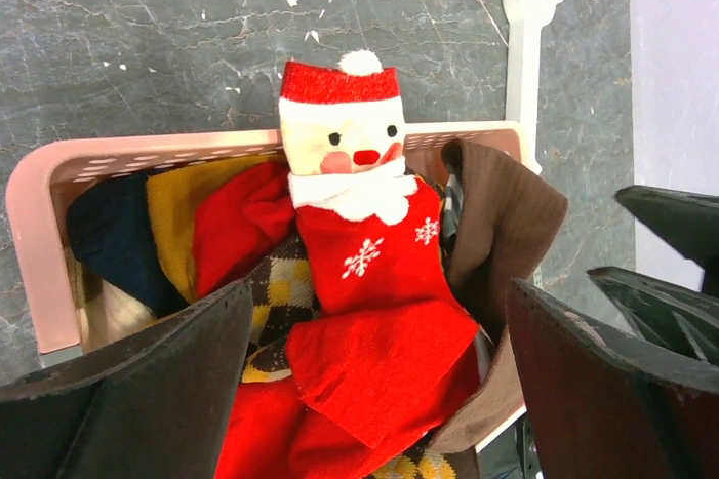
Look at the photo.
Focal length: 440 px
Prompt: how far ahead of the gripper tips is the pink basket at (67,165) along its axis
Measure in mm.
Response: Approximately 31 mm

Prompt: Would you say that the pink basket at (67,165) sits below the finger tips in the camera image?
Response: No

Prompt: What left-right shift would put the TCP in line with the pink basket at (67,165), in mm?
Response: 103 mm to the left

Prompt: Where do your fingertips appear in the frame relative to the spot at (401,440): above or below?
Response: Above

